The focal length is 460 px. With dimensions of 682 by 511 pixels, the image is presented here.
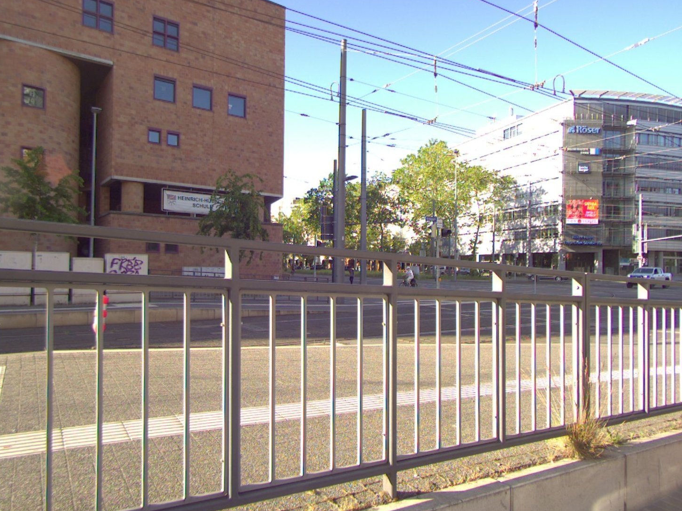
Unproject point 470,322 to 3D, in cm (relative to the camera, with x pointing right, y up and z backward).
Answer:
(307, -155, -1146)

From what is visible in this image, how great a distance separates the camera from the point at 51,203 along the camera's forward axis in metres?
21.2

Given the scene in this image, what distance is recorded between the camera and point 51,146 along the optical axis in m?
25.1

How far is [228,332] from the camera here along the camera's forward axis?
8825 mm

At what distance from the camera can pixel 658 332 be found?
3344 mm

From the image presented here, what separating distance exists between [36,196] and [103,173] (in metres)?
8.54

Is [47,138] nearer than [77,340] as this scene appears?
No

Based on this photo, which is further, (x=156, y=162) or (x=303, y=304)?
(x=156, y=162)

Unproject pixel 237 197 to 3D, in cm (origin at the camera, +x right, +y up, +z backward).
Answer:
(-587, 315, -2582)

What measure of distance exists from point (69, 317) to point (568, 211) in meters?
69.8

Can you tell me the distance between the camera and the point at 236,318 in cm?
1146

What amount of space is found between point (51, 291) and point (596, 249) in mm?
73065

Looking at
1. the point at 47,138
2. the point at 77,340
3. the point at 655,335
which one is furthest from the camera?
the point at 47,138

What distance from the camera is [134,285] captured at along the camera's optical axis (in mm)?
13031

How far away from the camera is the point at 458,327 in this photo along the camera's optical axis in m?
10.7

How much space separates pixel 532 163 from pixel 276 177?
53.1 meters

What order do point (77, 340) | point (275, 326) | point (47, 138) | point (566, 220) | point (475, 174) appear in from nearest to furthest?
point (77, 340) → point (275, 326) → point (47, 138) → point (475, 174) → point (566, 220)

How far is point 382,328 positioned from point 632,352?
451 centimetres

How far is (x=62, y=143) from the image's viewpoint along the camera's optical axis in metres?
25.8

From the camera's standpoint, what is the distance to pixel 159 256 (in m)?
28.6

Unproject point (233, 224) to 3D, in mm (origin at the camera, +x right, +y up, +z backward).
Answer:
(-6013, 1677, -25436)

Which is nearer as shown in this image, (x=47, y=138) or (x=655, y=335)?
(x=655, y=335)

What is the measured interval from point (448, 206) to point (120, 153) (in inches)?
1864
